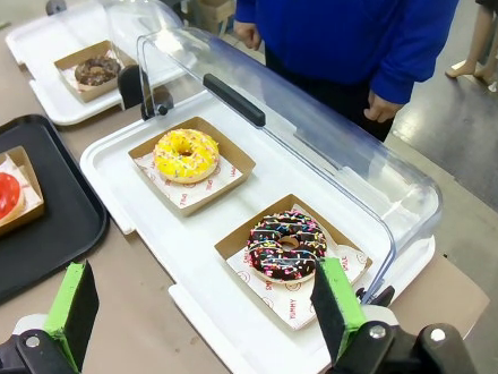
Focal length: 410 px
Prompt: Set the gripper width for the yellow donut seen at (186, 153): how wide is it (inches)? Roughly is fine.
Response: About 4 inches

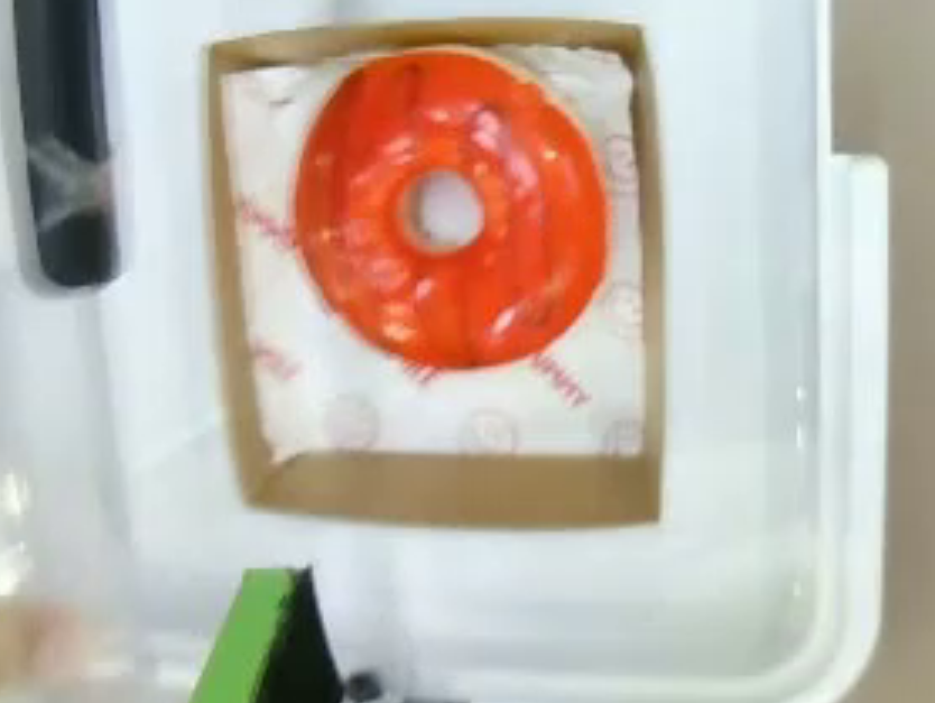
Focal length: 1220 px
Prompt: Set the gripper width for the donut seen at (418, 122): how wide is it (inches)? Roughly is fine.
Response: About 3 inches

